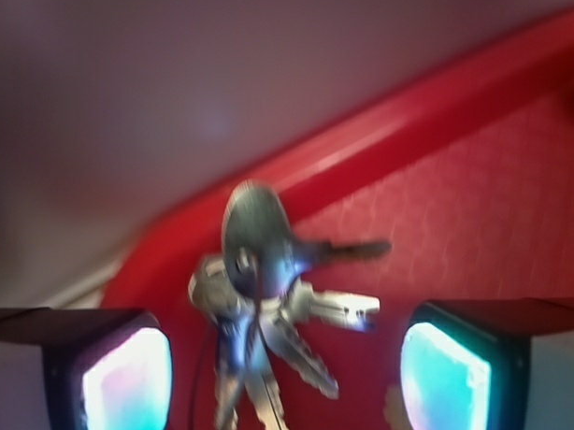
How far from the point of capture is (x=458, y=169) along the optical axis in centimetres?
11.0

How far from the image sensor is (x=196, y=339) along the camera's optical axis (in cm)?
11.6

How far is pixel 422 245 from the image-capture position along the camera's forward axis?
0.108 m

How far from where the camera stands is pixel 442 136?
108mm

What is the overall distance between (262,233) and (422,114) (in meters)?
0.066

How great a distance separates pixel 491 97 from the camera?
0.103 meters

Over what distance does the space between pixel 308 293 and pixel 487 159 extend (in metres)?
0.080

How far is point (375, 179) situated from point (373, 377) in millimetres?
69

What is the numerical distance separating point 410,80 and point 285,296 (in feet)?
0.282

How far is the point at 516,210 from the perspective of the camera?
104mm

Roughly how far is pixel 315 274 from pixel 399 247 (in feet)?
0.103

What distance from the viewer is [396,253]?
0.359 ft

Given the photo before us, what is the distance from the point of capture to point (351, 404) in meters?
0.104

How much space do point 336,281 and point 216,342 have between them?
0.050 m

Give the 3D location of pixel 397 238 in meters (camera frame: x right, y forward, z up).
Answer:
(0.039, 0.110, -0.008)

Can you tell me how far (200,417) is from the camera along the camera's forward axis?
110mm

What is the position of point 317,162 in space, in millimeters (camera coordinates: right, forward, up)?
(10, 104, 18)

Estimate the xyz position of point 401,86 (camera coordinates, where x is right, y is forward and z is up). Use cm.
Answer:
(3.9, 10.5, 4.4)
